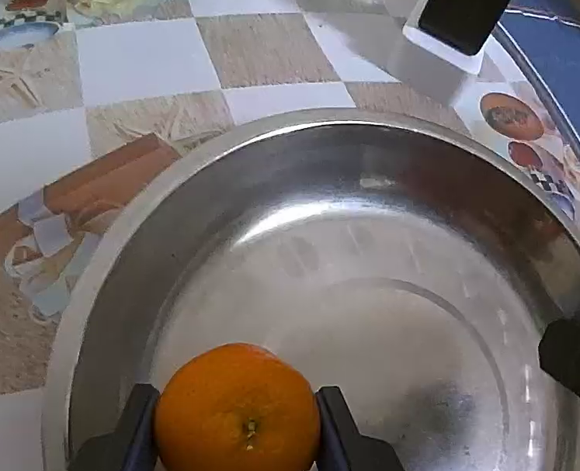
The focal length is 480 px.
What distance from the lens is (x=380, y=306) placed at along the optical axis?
0.190 m

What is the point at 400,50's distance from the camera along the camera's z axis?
0.822 ft

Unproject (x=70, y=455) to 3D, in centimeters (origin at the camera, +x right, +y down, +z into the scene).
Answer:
(-6.0, 6.1, 11.1)

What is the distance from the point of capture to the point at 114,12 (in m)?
0.238

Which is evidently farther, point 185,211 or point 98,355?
point 185,211

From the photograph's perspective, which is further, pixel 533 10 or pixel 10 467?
pixel 533 10

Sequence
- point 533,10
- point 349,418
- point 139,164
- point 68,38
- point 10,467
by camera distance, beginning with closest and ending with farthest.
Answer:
point 349,418, point 10,467, point 139,164, point 68,38, point 533,10

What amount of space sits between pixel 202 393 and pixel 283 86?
0.178m

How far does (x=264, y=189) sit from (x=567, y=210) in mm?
186

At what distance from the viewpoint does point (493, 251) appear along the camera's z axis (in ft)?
0.691

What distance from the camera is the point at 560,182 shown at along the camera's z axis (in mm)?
259

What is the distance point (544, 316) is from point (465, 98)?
0.460 ft

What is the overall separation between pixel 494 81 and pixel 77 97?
0.256 meters

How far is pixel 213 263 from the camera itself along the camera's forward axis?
17.7cm

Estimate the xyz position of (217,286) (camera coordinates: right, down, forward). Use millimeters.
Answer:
(-27, 19, 175)

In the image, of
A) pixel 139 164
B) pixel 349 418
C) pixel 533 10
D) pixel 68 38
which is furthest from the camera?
pixel 533 10

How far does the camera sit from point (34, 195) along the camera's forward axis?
0.579 ft

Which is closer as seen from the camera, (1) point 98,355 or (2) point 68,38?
(1) point 98,355

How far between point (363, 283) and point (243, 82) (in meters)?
0.117

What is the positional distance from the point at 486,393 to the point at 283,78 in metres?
0.180

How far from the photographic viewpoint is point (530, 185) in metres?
0.201

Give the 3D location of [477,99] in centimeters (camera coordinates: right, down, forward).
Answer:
(11.8, -8.5, 27.5)

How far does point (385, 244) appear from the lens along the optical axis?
203 millimetres
